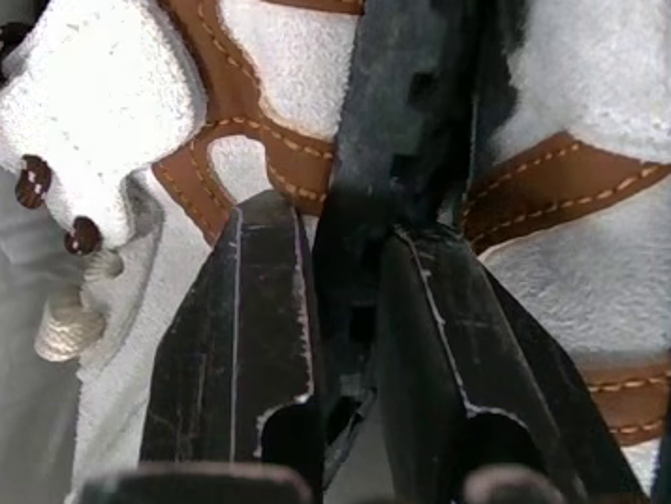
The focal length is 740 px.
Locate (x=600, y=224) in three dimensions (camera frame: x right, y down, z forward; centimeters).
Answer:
(3.1, -0.3, 8.9)

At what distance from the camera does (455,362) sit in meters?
0.07

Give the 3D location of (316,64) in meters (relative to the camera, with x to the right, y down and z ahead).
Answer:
(-0.002, -0.024, 0.094)

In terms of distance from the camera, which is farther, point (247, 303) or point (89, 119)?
point (89, 119)

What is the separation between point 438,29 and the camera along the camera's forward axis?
8.3 centimetres

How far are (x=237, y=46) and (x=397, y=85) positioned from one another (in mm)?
27

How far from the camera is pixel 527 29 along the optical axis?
0.291ft

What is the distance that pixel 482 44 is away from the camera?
0.305 ft

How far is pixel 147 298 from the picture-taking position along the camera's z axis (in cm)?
13.0

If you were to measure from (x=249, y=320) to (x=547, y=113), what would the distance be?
4.6cm

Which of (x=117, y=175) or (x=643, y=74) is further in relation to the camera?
(x=117, y=175)

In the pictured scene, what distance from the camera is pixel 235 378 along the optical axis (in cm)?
6.4

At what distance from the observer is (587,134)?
0.284ft

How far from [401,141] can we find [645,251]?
0.101 ft

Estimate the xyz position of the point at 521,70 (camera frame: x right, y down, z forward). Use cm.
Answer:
(2.3, -2.2, 9.1)

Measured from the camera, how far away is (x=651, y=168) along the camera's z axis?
8.3cm

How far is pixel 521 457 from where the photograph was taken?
0.215ft

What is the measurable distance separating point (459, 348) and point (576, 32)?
39mm

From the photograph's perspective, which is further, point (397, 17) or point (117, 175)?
point (117, 175)
